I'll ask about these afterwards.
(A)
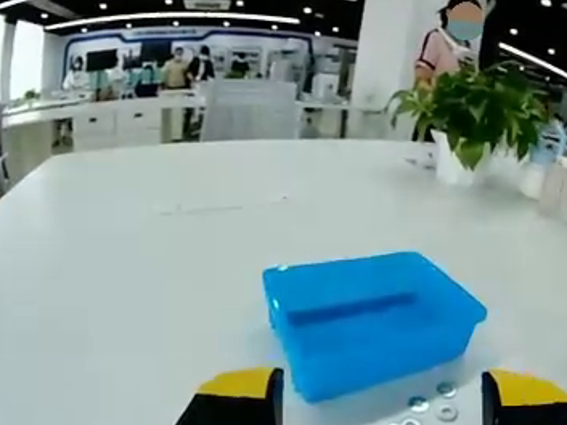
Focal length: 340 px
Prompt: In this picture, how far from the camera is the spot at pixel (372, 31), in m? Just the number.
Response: 3.11

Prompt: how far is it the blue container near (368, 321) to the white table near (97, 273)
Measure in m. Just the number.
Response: 0.33

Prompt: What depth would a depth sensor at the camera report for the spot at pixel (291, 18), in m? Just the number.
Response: 4.61

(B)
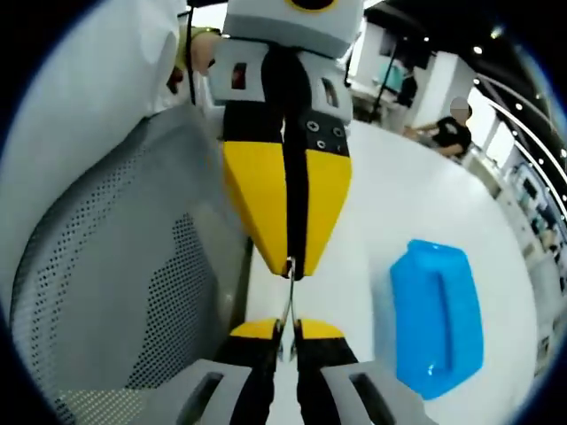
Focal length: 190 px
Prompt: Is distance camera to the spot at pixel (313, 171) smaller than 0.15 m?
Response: Yes

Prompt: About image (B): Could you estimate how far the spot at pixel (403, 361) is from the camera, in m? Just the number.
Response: 0.12

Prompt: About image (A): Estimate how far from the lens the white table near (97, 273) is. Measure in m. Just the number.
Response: 0.38

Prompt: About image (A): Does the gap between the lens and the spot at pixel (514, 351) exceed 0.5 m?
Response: No

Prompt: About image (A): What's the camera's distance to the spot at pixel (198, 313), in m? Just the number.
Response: 0.33

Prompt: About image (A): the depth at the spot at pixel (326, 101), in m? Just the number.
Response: 3.07

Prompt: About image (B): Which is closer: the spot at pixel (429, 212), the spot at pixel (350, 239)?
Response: spot at pixel (350, 239)

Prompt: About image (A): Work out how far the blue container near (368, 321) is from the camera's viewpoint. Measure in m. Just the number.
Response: 0.31

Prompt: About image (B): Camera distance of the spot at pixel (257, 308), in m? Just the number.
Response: 0.16

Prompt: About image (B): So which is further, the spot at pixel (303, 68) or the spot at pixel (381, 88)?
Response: spot at pixel (381, 88)

